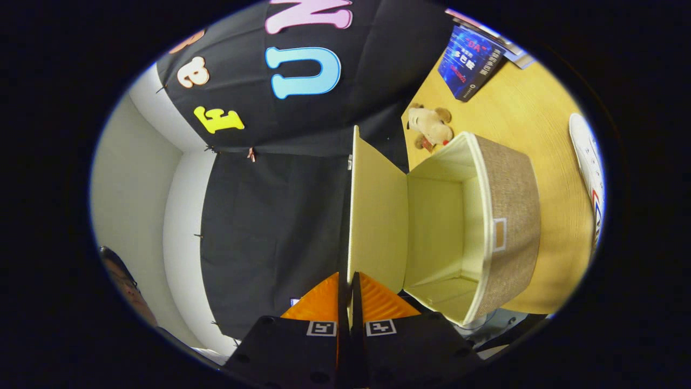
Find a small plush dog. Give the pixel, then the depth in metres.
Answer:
(431, 127), 0.443 metres

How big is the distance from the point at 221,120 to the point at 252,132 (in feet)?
0.836

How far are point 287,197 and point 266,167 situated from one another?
0.302m

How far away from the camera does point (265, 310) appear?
2.863ft

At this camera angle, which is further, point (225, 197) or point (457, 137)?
point (225, 197)

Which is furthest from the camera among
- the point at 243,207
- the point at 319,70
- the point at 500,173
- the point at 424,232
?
the point at 243,207

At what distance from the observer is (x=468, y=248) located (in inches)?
12.65

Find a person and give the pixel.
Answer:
[127,281]

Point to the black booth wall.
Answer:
(280,216)

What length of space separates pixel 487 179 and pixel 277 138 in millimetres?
1191

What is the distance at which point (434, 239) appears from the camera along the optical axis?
32.7cm

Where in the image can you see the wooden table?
(529, 108)

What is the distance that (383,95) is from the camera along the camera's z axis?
679 mm

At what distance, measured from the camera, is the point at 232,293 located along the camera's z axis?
87.7cm

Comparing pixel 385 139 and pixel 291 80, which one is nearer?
pixel 291 80

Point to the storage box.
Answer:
[510,216]

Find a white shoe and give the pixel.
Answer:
(588, 162)

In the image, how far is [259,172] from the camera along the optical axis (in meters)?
1.085

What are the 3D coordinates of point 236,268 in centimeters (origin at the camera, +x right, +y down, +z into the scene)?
(-76.1, 51.4, 92.6)

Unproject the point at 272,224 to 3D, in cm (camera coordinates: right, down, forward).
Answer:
(-48.4, 16.1, 101.3)

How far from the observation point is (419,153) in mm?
641

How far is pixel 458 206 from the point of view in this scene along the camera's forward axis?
35.1 centimetres

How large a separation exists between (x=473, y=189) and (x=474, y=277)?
0.727ft
